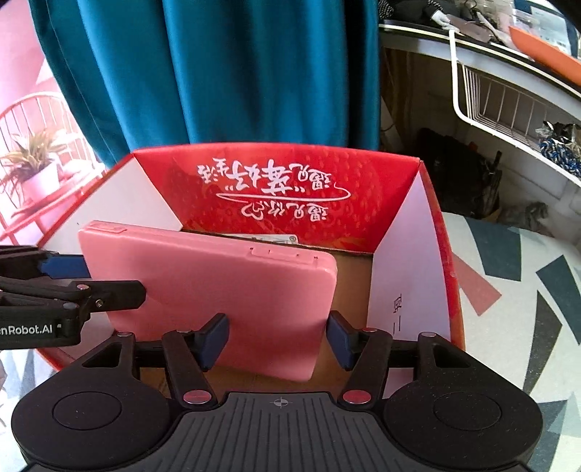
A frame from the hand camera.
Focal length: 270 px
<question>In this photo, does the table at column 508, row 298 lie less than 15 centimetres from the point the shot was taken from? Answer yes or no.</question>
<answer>No.</answer>
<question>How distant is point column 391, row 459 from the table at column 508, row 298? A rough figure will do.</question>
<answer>The distance separating the table at column 508, row 298 and point column 391, row 459 is roughly 31 centimetres.</answer>
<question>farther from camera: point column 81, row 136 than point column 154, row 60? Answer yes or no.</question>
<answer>Yes.</answer>
